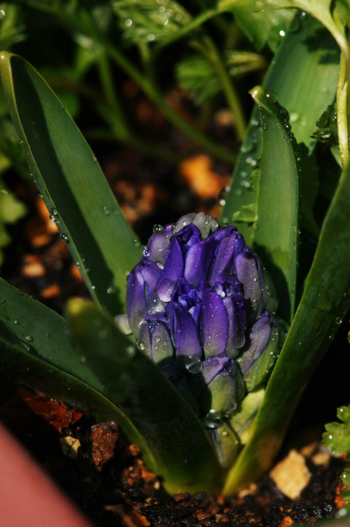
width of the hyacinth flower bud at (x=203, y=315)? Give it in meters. 0.035 m
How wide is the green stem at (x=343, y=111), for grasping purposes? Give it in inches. 0.1 in
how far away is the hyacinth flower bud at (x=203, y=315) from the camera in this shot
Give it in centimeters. 18.8 cm
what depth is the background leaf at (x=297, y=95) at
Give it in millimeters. 220 mm
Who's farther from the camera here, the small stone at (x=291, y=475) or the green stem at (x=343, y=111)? The small stone
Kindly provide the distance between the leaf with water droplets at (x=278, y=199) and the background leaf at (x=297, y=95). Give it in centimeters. 3.4 cm
